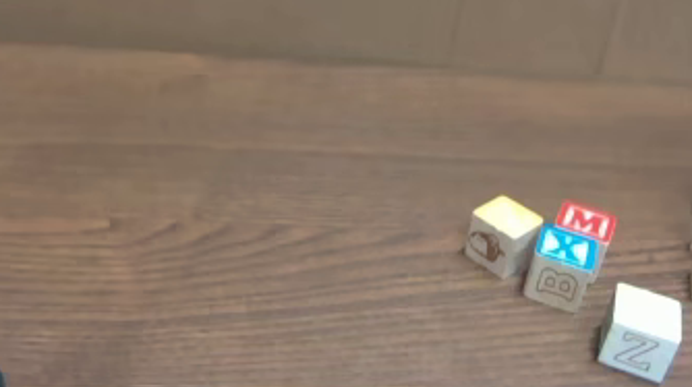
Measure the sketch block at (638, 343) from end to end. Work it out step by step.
True span ≈ 3.9 cm
Opposite edges: (629, 371), (655, 295)
Span in pixels = sqrt((655 - 629)^2 + (371 - 295)^2) = 80 px
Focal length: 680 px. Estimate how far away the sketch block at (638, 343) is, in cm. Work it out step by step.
Depth = focal length * true span / span in pixels = 680 * 3.9 / 80 = 33.1 cm
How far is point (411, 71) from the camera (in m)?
0.624
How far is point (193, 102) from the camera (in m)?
0.534
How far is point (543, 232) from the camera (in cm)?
36.9
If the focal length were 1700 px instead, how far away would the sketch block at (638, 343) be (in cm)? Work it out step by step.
Depth = focal length * true span / span in pixels = 1700 * 3.9 / 80 = 82.9 cm
